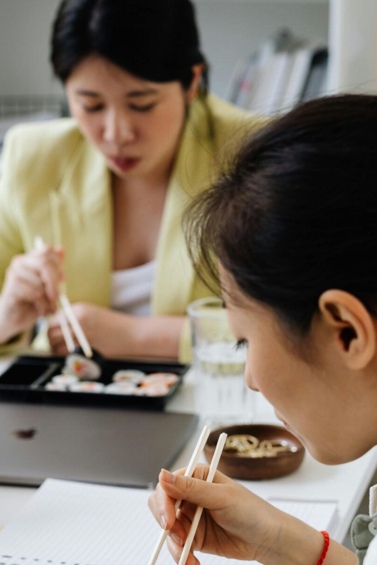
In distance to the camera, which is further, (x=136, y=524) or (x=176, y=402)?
(x=176, y=402)

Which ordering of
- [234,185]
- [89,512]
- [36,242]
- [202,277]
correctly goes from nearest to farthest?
[234,185] < [202,277] < [89,512] < [36,242]

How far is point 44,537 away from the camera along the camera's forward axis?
3.90 feet

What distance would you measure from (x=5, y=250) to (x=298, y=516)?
107 cm

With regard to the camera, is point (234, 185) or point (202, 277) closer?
point (234, 185)

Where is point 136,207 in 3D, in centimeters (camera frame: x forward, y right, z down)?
(219, -10, -14)

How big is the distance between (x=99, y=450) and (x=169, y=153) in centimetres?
79

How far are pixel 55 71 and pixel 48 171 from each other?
0.22m

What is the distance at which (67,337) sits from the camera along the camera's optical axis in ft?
5.86

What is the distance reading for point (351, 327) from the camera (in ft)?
2.54

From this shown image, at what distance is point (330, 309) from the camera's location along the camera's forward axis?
769mm

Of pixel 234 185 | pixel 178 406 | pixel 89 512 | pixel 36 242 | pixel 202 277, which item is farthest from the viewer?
pixel 36 242

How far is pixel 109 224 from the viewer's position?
83.9 inches

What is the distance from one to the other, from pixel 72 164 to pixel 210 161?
264mm

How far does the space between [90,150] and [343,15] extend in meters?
0.74

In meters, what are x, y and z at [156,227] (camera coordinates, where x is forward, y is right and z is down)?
(2.18, -0.06, -0.10)

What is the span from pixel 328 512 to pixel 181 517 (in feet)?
0.78

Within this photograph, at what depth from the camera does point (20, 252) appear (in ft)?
7.12

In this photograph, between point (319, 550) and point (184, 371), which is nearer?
point (319, 550)

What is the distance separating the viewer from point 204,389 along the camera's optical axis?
1.58 metres

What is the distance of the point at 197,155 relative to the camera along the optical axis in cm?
210

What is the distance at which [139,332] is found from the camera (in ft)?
6.15

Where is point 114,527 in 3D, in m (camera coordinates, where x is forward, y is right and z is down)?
(1.22, -0.08, 0.26)
